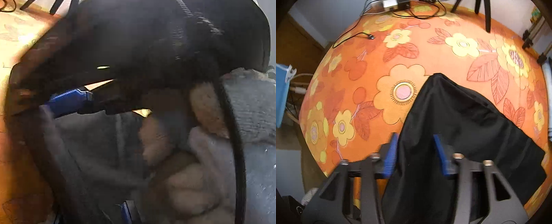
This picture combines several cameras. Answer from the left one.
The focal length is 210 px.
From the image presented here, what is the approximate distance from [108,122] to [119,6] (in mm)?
189

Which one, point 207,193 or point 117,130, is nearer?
point 207,193

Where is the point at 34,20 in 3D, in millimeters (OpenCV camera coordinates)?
(-203, -205, 375)

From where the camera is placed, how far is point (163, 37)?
7.3cm

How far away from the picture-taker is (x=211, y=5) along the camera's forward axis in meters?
0.07

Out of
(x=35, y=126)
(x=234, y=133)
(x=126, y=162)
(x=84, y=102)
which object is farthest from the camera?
(x=126, y=162)

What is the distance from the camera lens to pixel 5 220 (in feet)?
0.37

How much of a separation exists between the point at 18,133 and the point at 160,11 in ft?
0.55

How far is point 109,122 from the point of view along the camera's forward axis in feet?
0.82

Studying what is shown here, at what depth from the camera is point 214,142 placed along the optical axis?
86 mm

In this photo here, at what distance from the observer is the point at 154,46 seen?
0.249ft

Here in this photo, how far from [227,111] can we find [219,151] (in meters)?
0.02

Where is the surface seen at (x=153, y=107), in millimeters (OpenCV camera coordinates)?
(8, -2, 107)

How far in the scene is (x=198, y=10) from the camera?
0.07 m

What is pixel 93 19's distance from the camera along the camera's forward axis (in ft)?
0.24

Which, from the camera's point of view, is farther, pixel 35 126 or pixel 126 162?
pixel 126 162

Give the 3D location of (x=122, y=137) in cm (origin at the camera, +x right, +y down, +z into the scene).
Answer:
(-1.9, 3.1, 24.7)

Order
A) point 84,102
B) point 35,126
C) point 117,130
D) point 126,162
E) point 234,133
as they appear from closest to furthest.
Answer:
point 234,133 < point 35,126 < point 84,102 < point 126,162 < point 117,130

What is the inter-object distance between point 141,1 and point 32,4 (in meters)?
0.51

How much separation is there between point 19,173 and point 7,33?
255 mm

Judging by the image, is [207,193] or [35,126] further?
[35,126]

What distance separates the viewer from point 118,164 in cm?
21.4
